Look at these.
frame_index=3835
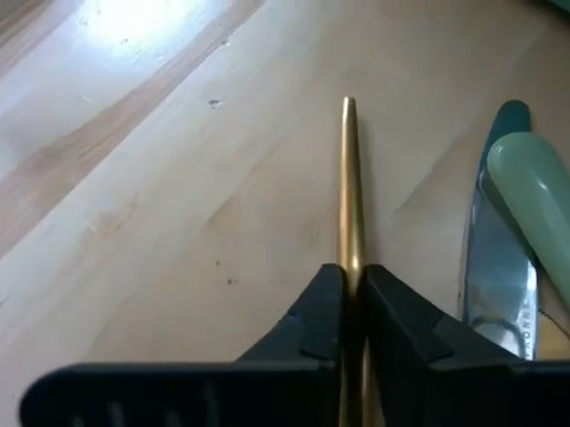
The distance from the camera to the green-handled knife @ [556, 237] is 0.087m.
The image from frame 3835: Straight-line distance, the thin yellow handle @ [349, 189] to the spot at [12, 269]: 0.102m.
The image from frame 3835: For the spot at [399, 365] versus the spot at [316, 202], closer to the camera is the spot at [399, 365].
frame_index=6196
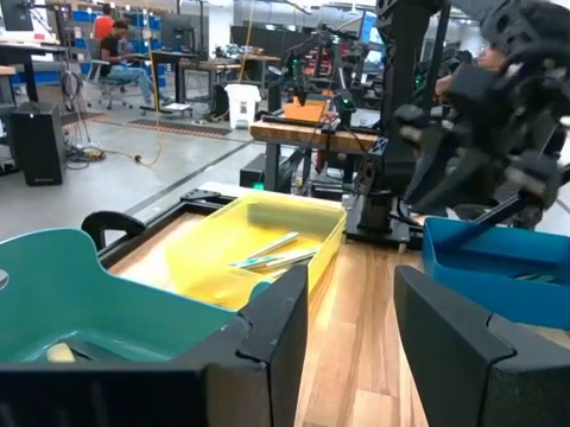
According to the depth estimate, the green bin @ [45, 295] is 0.404m from the camera.
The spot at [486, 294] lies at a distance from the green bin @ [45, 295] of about 0.509m.
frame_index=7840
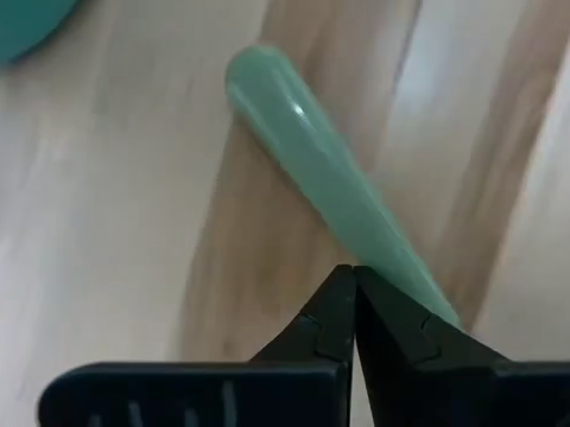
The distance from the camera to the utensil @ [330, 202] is 0.101m.
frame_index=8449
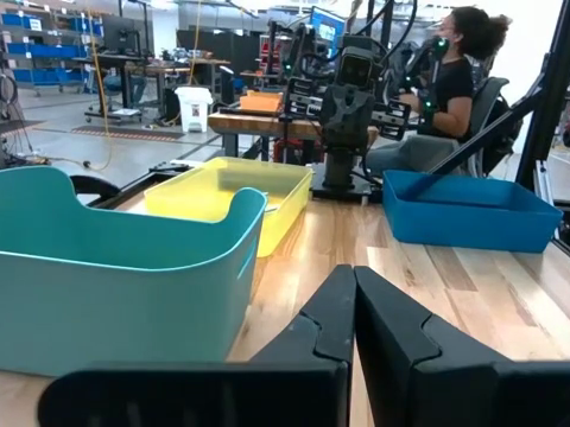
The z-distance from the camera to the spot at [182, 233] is 0.420m.
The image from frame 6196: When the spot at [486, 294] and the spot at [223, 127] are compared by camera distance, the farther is the spot at [223, 127].
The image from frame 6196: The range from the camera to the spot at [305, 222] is 0.709m.
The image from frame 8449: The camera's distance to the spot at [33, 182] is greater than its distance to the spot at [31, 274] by 0.161m.
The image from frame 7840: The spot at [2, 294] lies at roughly 0.120m from the camera.
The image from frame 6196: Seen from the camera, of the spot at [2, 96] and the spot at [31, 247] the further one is the spot at [2, 96].
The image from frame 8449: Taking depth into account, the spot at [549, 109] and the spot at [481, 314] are 0.460m apart.
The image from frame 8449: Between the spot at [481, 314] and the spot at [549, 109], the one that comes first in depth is the spot at [481, 314].
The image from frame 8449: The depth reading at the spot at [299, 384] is 0.034m.
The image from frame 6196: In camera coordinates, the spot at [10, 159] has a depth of 3.502m.
